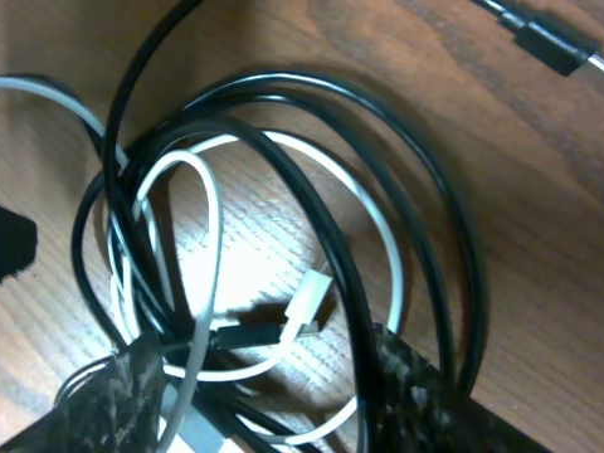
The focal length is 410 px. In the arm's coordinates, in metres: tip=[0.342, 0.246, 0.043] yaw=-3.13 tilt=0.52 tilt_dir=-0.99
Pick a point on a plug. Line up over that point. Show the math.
Plug: pixel (564, 49)
Going straight down, the gripper lands at: (293, 326)
Gap right in the picture ≈ 0.078 m
Gap up in the picture ≈ 0.084 m
Picture right, in the arm's axes = (cos(yaw), sin(yaw)) = (cos(-3.13), sin(-3.13)) = (-1.000, -0.012)
Picture up, in the arm's axes = (-sin(yaw), cos(yaw)) = (0.012, -1.000)
Move = gap right × picture right + gap up × picture up = 0.078 × (-1.000, -0.012) + 0.084 × (0.012, -1.000) = (-0.077, -0.085) m
Goal = tip + move = (0.342, 0.246) + (-0.077, -0.085) = (0.265, 0.161) m
Length of the move = √((-0.077)² + (-0.085)²) = 0.115 m
Lined up before moving (within 0.02 m)? 0.115 ≥ 0.02, so no
